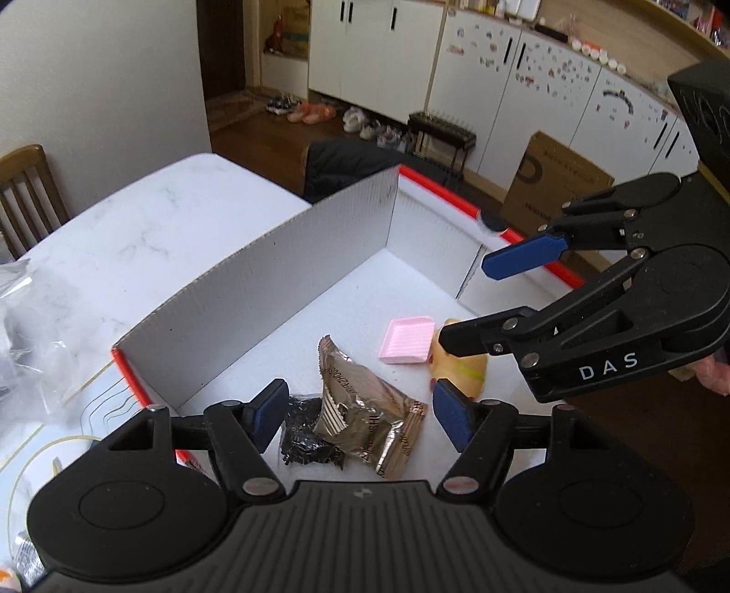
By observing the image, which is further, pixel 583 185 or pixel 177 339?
pixel 583 185

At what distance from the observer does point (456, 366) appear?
0.25m

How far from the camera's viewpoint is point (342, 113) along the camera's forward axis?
217.9cm

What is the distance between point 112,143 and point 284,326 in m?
1.04

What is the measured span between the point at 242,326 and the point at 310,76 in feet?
8.12

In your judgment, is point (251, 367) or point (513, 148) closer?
point (251, 367)

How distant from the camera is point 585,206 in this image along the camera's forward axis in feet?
0.53

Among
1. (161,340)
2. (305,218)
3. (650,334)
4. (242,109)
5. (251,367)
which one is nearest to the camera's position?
(650,334)

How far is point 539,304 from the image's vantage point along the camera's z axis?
0.896 feet

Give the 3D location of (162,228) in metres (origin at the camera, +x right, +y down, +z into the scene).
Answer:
(-0.252, -0.098, 0.373)

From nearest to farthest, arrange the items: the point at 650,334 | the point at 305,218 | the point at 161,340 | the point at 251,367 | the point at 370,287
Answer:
the point at 650,334, the point at 161,340, the point at 305,218, the point at 251,367, the point at 370,287

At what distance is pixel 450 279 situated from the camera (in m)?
0.34

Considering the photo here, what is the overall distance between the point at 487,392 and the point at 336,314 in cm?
15.8

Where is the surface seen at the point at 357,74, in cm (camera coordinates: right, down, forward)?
(-3.1, -147.2, 182.1)

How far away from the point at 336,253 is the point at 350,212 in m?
0.04

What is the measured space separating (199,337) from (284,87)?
2768 mm

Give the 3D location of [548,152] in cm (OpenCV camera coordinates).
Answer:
(84.2, -69.5, 127.3)

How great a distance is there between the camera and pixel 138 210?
0.39 m

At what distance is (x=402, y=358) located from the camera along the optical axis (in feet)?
0.95

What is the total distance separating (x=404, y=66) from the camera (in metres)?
1.59

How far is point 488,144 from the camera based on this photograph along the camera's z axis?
1592mm

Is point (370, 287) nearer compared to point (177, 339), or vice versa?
point (177, 339)

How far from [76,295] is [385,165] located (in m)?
0.43
